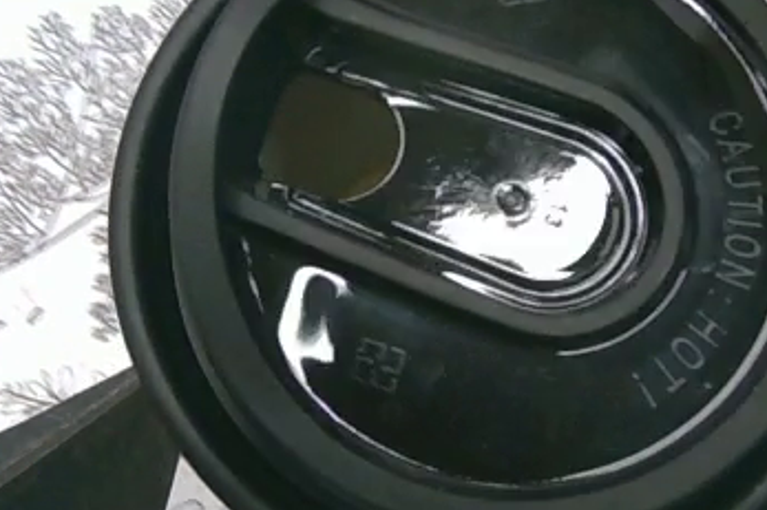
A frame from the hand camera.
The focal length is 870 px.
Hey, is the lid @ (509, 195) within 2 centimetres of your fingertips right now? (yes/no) no
